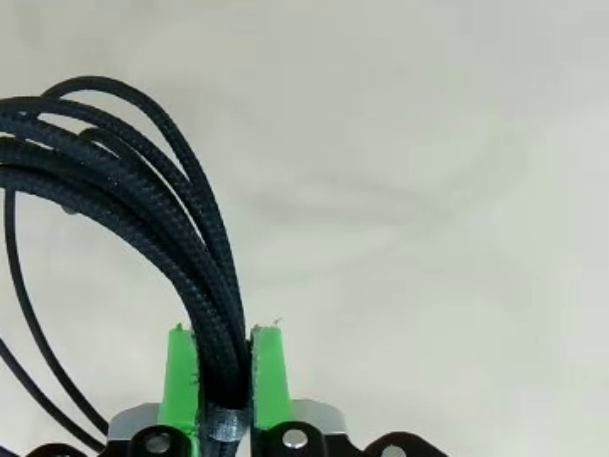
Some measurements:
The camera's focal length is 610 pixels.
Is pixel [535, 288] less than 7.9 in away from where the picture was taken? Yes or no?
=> no
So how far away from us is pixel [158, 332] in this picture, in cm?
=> The camera is 33.4 cm from pixel [158, 332].
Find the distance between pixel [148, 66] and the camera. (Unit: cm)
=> It's 27.4 cm away.
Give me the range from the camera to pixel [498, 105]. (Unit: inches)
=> Its depth is about 10.9 in.
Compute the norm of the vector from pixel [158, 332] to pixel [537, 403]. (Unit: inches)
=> The distance is about 9.0 in.
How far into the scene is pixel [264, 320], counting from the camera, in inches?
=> Maybe 12.9 in.
